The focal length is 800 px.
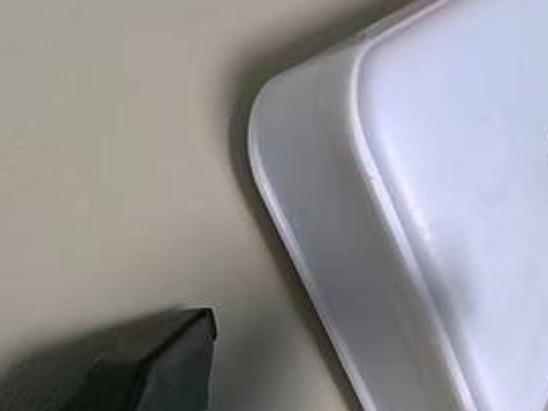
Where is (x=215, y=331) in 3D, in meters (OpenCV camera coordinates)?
(-0.009, 0.021, 0.132)

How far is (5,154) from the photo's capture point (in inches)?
4.69

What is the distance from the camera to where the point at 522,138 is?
0.184 metres

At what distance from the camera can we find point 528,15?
0.205 meters

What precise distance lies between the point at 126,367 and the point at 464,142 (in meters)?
0.086

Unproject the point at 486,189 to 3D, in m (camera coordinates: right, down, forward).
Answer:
(0.044, -0.003, 0.162)

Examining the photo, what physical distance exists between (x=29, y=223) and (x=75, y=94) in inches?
0.89

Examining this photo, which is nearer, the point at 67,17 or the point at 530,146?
the point at 67,17

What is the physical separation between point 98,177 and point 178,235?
0.018 meters

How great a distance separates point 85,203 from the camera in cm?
12.8

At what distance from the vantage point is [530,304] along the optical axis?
16.9cm

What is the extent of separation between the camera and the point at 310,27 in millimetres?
183

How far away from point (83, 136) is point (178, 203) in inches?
0.81

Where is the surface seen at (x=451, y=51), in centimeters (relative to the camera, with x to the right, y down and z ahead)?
(3.6, -3.1, 16.5)

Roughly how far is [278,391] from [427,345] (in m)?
0.030

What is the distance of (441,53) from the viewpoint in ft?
0.526

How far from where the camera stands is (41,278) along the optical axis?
0.392ft

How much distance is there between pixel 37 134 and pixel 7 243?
0.057ft

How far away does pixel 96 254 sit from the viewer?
12.7cm
